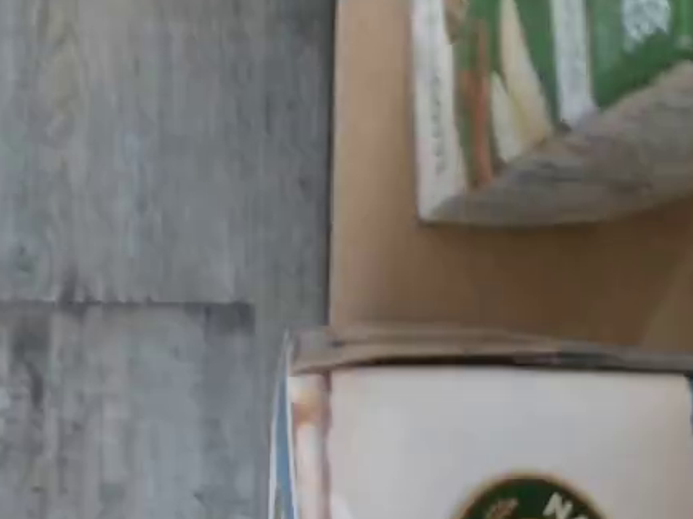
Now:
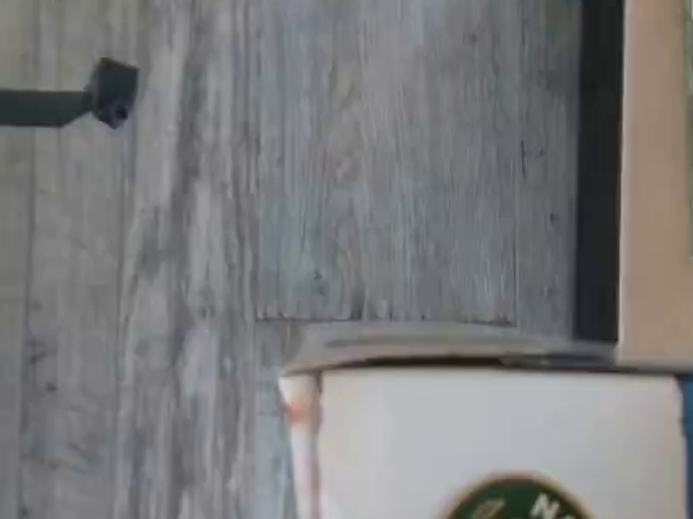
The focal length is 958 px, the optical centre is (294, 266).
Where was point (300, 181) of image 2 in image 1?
[3, 137]
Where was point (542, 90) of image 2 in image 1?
[291, 32]
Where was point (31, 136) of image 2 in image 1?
out of view
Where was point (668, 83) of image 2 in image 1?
[387, 11]
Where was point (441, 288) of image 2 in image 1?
[169, 265]
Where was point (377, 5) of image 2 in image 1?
out of view
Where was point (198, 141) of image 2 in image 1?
out of view
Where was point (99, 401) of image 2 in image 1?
out of view
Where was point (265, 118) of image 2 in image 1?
out of view
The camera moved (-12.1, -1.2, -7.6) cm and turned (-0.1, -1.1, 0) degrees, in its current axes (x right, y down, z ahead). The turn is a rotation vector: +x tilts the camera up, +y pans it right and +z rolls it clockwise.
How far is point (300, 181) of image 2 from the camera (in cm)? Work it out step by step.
Match in image 1: (3, 137)
Lens distortion: small
Without the rotation = (3, 137) rotated by (0.1, 1.1, 0) degrees = (23, 136)
Parallax in x = 23 − 300 = -277 px
Pixels from centre = 23 − 294 = -271 px
Depth = (focal length × move right − pixels from centre × move ahead) / parallax = (958 × (-12.1) − (-271) × (-7.6)) / (-277) = (-11591.8 − 2059.6) / (-277) = -13651.4 / (-277) = 49.3 cm
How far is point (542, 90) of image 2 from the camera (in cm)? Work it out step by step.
Match in image 1: (291, 32)
Lens distortion: small
Without the rotation = (291, 32) rotated by (0.1, 1.1, 0) degrees = (309, 30)
Parallax in x = 309 − 542 = -233 px
Pixels from centre = 309 − 294 = 15 px
Depth = (focal length × move right − pixels from centre × move ahead) / parallax = (958 × (-12.1) − 15 × (-7.6)) / (-233) = (-11591.8 − (-114)) / (-233) = -11477.8 / (-233) = 49.3 cm
